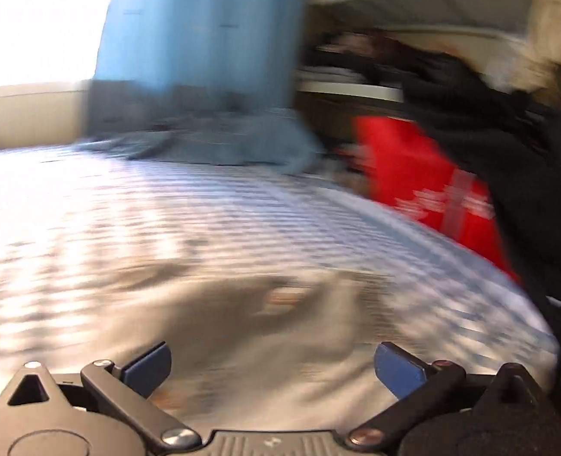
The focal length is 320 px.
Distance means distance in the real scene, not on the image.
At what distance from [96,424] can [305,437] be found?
46mm

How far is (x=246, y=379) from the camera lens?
20.9 cm

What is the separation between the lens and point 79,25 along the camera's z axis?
96.1cm

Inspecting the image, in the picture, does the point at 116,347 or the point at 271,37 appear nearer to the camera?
the point at 116,347

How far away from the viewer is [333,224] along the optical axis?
0.634m

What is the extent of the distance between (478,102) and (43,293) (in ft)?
2.334

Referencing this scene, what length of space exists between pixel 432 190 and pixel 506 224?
0.633 ft

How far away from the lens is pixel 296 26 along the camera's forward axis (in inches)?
49.62

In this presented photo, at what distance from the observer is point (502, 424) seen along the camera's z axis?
0.049 metres

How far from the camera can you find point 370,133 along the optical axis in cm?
73.1

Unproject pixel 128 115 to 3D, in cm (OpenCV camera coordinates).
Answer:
(-64.8, -50.6, 122.1)

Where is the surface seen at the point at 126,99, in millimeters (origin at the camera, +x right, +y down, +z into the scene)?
(-651, -572, 1189)

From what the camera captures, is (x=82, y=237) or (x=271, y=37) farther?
(x=271, y=37)

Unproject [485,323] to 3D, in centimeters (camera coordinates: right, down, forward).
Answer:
(28.0, 12.0, 35.6)

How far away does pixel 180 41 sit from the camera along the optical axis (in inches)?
47.11

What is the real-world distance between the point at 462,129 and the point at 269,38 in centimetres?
115.3

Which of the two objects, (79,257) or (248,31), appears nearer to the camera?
(79,257)

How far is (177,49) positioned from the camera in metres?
1.206

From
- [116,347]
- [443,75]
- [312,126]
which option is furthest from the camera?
[312,126]

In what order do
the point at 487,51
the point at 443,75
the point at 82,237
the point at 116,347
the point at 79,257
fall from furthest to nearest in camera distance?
the point at 487,51 → the point at 443,75 → the point at 82,237 → the point at 79,257 → the point at 116,347

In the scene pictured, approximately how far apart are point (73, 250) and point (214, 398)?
0.919 ft

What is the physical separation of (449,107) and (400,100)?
10.2 cm

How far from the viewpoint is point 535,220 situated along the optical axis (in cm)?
39.2
